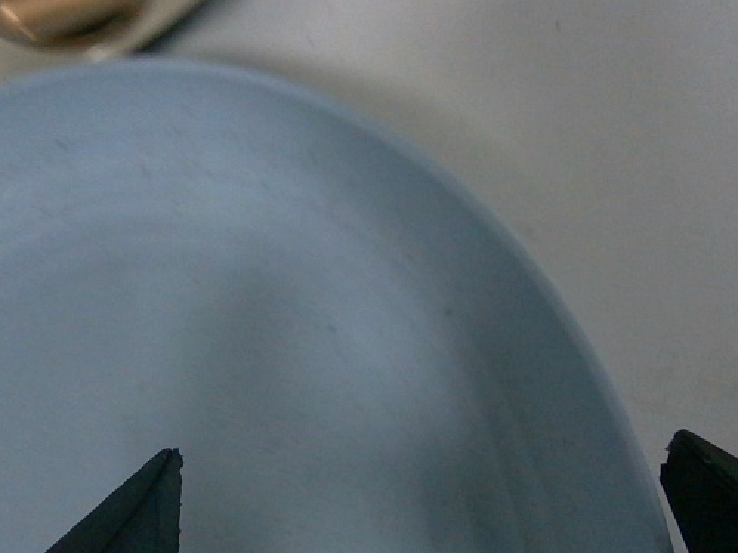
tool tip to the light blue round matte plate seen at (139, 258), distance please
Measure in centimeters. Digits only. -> 8.4
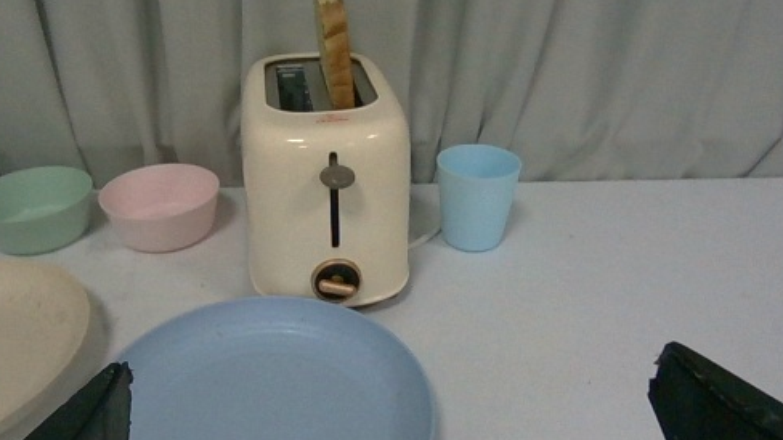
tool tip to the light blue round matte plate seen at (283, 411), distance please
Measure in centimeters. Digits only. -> 35.0
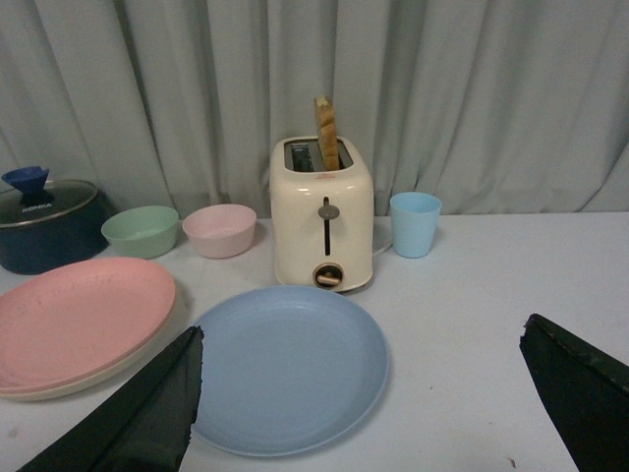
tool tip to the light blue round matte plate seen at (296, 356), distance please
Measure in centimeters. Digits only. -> 34.9
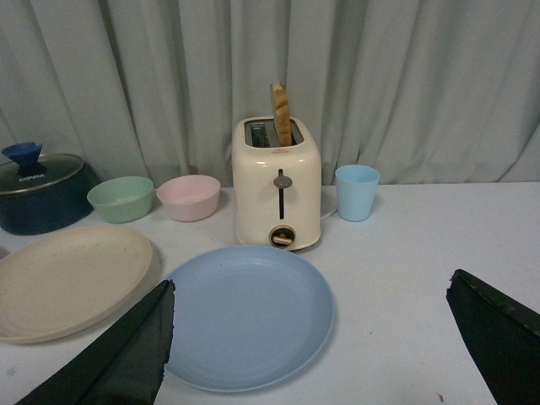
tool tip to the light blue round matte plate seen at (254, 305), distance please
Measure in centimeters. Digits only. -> 34.8
